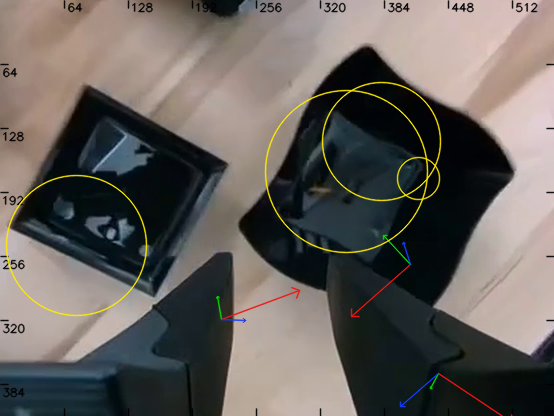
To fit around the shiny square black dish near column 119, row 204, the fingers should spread 6.4 cm.
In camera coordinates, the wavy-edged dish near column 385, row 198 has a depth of 18.2 cm.
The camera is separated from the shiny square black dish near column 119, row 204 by 17.9 cm.
